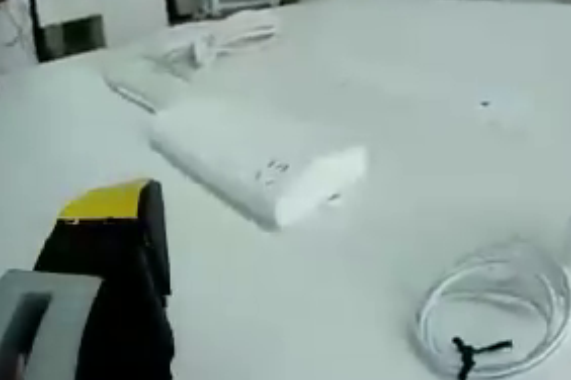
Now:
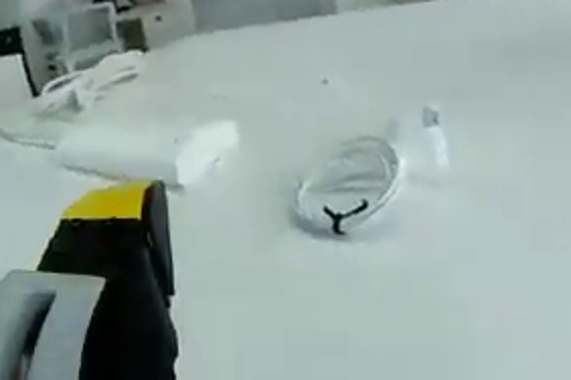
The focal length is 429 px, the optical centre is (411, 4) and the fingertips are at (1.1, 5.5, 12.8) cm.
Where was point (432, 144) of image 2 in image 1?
out of view
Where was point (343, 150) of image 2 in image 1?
[496, 254]
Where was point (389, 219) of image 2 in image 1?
[538, 376]
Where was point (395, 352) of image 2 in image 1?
out of view
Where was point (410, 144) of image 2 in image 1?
out of view
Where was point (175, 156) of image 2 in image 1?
[280, 188]
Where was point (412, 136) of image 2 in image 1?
out of view
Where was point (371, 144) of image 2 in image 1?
[537, 257]
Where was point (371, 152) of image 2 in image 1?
[534, 264]
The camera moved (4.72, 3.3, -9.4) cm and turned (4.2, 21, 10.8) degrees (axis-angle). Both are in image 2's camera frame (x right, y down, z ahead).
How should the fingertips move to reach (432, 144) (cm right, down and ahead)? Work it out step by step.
Match in image 1: out of view, so can't triangulate
Depth by eye ≈ 26.3 cm
Right of the camera ≈ 1.3 cm
Down from the camera ≈ 8.9 cm
Offset = (right, down, depth) - fingertips = (1.3, 8.9, 26.3) - (1.1, 5.5, 12.8) = (0.2, 3.4, 13.5) cm
Between the fingers? no
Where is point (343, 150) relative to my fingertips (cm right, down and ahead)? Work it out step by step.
Match in image 1: (496, 254)
Lens distortion: too large to triangulate
Depth by eye ≈ 27.9 cm
Right of the camera ≈ -4.7 cm
Down from the camera ≈ 10.0 cm
Offset = (right, down, depth) - fingertips = (-4.7, 10.0, 27.9) - (1.1, 5.5, 12.8) = (-5.8, 4.5, 15.1) cm
Between the fingers? no
